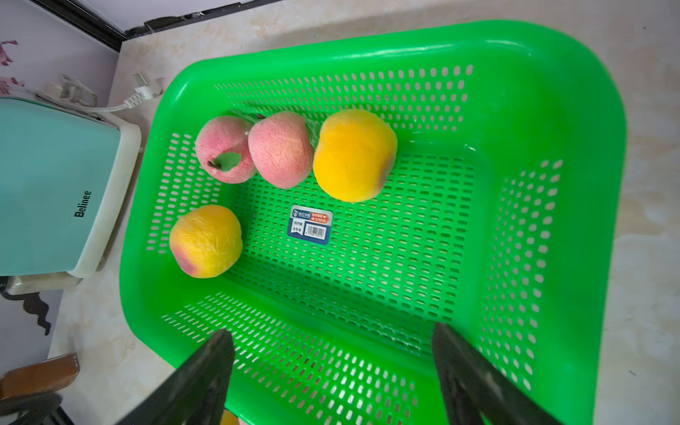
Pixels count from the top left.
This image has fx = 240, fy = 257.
i need the depth for the spot at pixel (384, 407)
A rough figure will do. -> 180 millimeters
Check: the spot at pixel (142, 250) nearer than 200 millimeters to camera? (yes/no) -> No
Give the range difference of the spot at pixel (67, 256) relative to the spot at pixel (329, 129). A rough figure will do. -> 202 millimeters
The spot at pixel (483, 394) is how far from the camera? A rough figure will do. -> 66 millimeters
The spot at pixel (403, 95) — depth? A rough figure will do. -> 189 millimeters
Tell me the distance between the camera and the spot at pixel (606, 212). A rough figure will do. -> 109 millimeters
